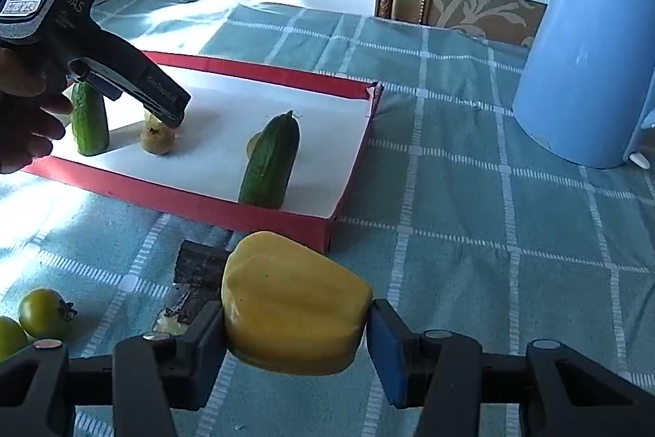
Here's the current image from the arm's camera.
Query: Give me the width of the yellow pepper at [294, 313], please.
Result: Roughly 1.6 in.
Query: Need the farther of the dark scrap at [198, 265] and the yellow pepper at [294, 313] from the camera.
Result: My answer is the dark scrap.
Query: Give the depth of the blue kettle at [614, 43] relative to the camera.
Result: About 14.8 in.
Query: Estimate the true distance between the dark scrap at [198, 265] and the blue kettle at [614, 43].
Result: ~15.9 in
